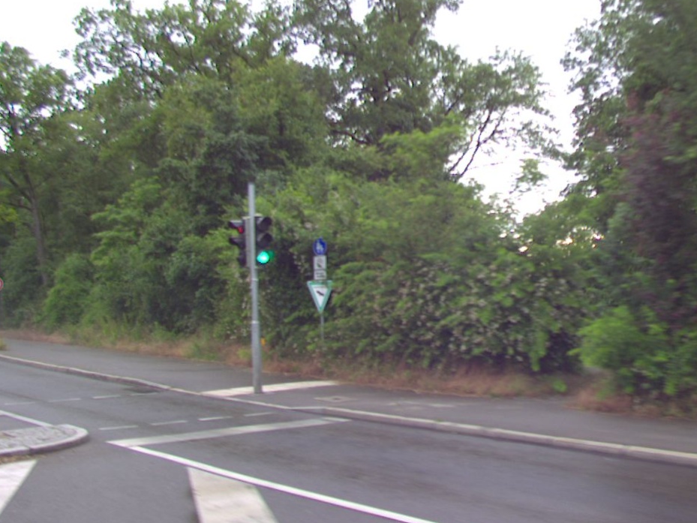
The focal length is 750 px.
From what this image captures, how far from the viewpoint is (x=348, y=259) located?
57.9 feet

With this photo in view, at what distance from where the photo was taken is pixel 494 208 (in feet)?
51.3

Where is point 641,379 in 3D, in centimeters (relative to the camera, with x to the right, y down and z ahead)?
(426, 166, 1044)

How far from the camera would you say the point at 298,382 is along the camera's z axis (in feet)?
52.4

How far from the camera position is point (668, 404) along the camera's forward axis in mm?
10072

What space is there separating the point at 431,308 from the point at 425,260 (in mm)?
1179

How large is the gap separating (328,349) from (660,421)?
335 inches

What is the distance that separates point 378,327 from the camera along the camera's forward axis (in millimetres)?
15951

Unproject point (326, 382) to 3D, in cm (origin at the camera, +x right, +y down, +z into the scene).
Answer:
(-43, 254, 1628)

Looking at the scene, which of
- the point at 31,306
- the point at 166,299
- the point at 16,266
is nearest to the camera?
the point at 166,299

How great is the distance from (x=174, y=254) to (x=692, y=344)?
21.0m

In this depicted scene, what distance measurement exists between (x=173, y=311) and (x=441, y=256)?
20.6m

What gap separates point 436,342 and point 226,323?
12.4 metres

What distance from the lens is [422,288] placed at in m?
14.4

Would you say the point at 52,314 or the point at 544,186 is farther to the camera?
the point at 52,314

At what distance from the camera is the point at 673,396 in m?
9.99

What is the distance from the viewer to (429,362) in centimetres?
1407

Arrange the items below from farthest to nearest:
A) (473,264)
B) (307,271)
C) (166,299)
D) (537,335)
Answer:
1. (166,299)
2. (307,271)
3. (473,264)
4. (537,335)

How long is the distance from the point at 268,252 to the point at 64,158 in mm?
43856

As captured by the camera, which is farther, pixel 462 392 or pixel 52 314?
pixel 52 314

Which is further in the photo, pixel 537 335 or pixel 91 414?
pixel 537 335

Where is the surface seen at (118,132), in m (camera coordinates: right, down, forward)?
(-15.12, -8.34, 52.71)

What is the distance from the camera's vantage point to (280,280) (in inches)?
743
